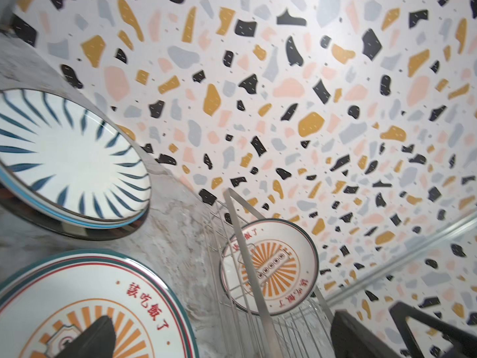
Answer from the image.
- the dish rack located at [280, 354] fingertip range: 0.19 m
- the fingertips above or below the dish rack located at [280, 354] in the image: above
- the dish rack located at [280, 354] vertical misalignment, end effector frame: down 0.16 m
